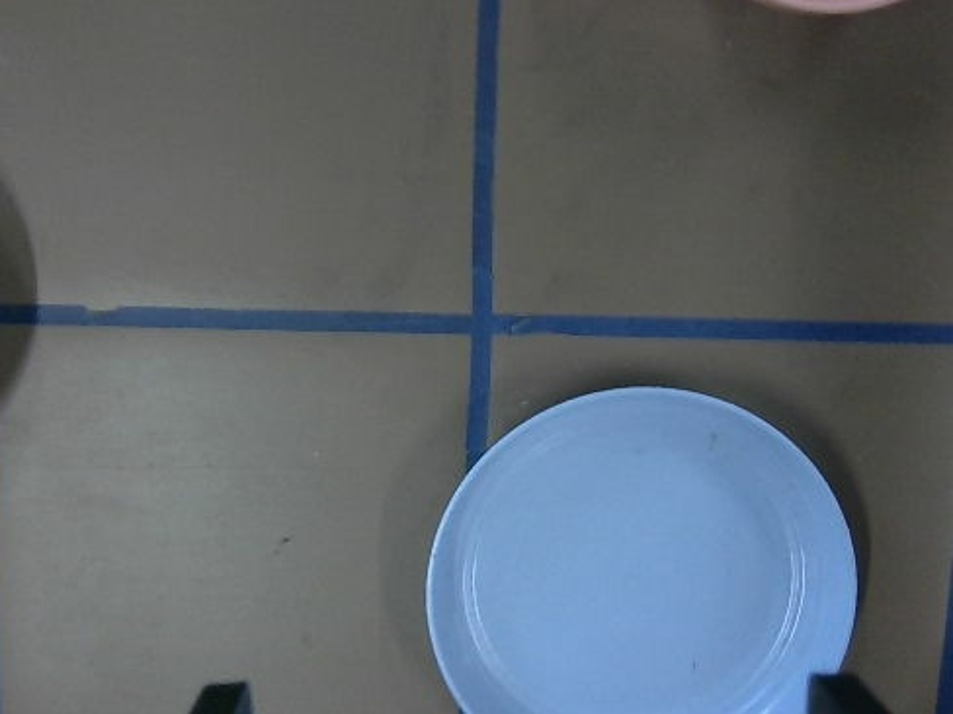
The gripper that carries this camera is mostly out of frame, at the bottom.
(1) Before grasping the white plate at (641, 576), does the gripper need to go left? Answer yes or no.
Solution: no
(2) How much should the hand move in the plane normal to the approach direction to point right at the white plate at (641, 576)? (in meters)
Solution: 0.078 meters to the right and 0.074 meters down
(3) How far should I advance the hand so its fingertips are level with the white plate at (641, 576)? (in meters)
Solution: 0.282 meters
